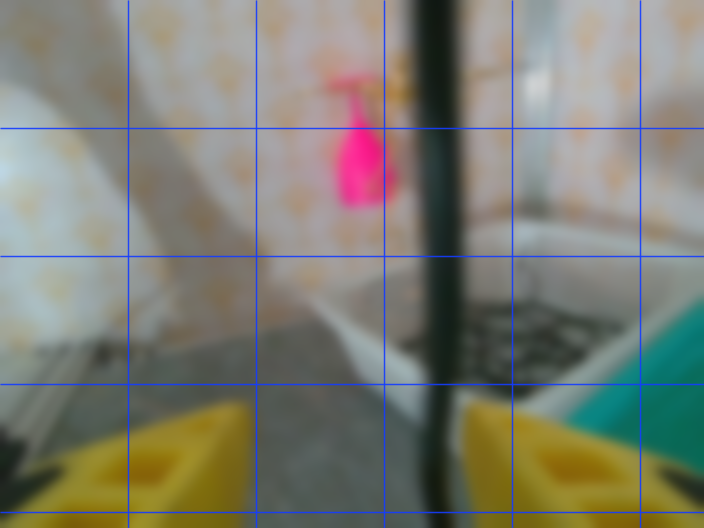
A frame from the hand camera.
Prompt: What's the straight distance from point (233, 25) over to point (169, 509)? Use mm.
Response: 624 millimetres

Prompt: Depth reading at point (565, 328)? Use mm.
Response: 498 millimetres

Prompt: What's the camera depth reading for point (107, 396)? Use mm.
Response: 496 millimetres

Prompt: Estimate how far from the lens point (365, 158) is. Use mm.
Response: 591 millimetres

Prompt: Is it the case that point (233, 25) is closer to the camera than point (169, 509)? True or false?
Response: false

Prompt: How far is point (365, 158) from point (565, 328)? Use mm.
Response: 331 millimetres

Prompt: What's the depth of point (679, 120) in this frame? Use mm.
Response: 497 millimetres

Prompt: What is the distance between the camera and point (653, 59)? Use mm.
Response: 512 millimetres

